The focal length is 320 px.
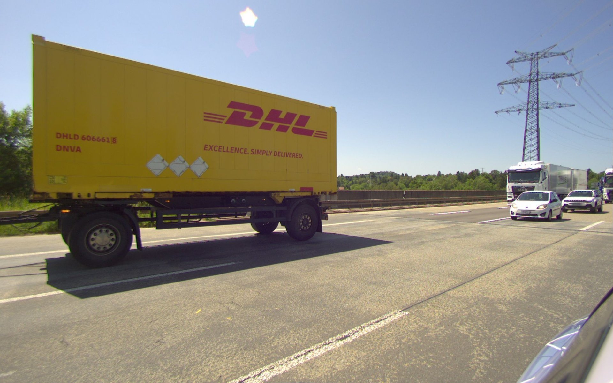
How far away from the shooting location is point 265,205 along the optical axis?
362 inches

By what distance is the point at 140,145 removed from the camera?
6492mm

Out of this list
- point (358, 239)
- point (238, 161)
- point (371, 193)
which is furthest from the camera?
point (371, 193)

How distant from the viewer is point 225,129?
25.3 feet

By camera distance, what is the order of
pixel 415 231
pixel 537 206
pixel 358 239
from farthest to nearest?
pixel 537 206
pixel 415 231
pixel 358 239

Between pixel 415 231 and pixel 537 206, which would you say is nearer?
pixel 415 231

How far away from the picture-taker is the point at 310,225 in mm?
9516

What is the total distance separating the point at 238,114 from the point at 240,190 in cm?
184

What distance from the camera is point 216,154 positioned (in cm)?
753

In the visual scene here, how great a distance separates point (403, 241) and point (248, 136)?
5.10 metres

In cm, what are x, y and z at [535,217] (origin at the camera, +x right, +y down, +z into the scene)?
(1224, 151, 1664)

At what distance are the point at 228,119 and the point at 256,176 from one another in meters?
1.57

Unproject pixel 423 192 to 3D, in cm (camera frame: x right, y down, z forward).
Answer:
(1143, 44, 2996)

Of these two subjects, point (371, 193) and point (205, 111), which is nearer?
point (205, 111)

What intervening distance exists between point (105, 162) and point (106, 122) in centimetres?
75

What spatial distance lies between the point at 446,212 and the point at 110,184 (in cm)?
1916

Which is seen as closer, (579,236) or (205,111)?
(205,111)

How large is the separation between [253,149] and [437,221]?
9.93m

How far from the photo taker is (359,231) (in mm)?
11195

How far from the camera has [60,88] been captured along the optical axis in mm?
5648

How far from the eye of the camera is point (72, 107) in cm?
575

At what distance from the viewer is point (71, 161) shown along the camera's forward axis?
5754 mm

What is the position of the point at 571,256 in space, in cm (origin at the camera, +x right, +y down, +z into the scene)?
(589, 144, 696)
